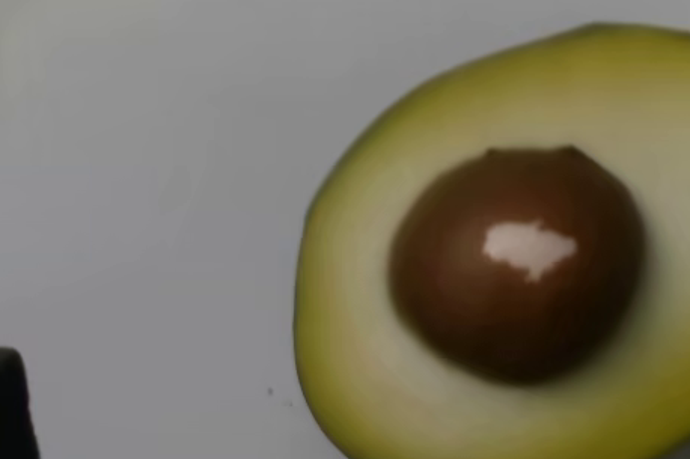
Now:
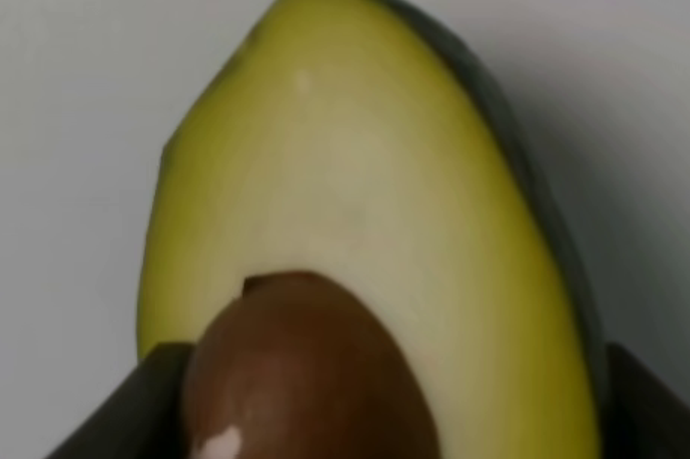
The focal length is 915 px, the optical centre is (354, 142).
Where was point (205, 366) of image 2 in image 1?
on the gripper
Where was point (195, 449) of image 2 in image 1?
on the gripper
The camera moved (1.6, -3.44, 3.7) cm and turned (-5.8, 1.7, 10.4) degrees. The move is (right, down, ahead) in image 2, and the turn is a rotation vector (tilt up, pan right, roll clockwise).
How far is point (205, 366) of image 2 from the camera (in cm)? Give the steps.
In image 1: it moves with the camera, so can't triangulate
Depth by eye: about 9.3 cm
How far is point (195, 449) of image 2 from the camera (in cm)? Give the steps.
In image 1: it moves with the camera, so can't triangulate
Depth by eye: about 9.0 cm
